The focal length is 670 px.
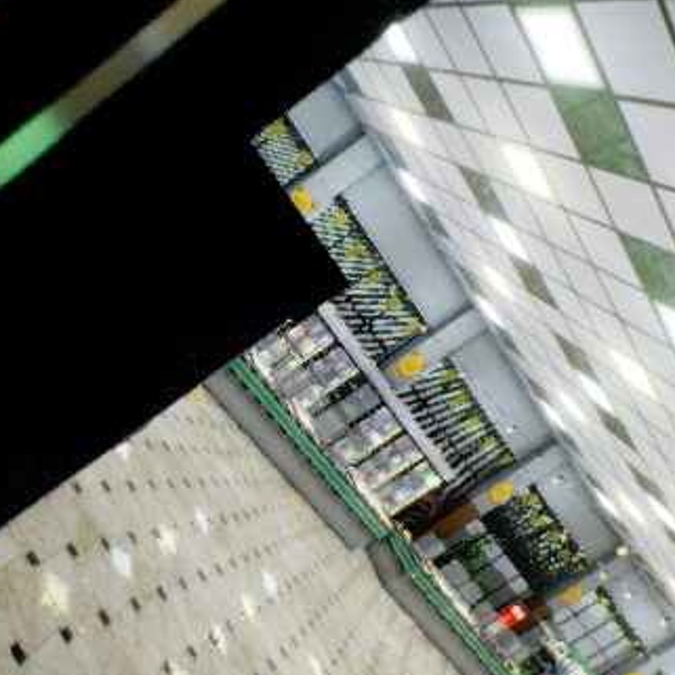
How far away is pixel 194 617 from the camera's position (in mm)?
5075

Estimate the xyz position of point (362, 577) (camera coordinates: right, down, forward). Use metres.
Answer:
(0.29, 3.99, 11.79)

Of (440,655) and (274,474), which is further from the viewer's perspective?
(440,655)

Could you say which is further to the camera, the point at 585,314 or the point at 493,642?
the point at 493,642

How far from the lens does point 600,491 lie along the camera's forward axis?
1906 cm

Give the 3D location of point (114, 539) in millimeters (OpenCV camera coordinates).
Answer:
(-1607, 1430, 4639)

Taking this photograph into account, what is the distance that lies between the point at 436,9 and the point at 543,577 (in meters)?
18.6

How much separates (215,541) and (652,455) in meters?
8.49

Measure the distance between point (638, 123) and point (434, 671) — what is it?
9764 mm

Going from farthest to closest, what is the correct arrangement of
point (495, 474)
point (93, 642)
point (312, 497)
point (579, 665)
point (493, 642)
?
point (579, 665) → point (495, 474) → point (493, 642) → point (312, 497) → point (93, 642)

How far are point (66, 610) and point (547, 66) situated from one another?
19.1 feet

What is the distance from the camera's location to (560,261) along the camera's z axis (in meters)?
9.61

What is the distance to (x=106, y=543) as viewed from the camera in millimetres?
4493

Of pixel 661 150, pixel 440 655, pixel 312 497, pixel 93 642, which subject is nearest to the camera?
pixel 93 642

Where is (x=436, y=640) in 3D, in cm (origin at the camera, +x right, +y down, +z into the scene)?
(172, 580, 1393)

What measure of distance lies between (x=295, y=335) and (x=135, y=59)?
1469 centimetres

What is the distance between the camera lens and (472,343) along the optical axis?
1766 centimetres

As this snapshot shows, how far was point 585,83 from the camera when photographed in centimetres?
602

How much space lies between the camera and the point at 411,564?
1290cm

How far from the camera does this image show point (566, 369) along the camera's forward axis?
43.7 feet

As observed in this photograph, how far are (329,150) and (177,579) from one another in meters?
10.9

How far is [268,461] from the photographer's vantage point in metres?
10.8

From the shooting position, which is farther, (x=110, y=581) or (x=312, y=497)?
(x=312, y=497)
